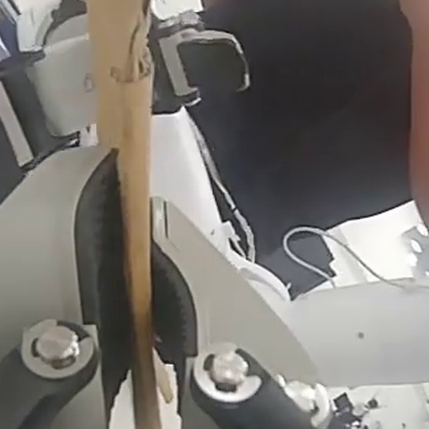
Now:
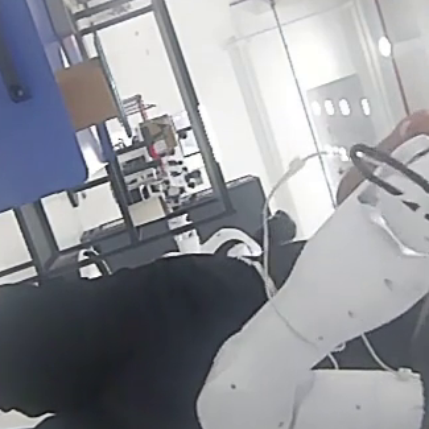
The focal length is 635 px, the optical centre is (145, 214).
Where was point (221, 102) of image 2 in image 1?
out of view
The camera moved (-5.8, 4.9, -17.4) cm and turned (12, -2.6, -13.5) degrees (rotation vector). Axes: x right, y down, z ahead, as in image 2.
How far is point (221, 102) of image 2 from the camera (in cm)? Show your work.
Match in image 1: out of view, so can't triangulate
Depth ≈ 738.4 cm
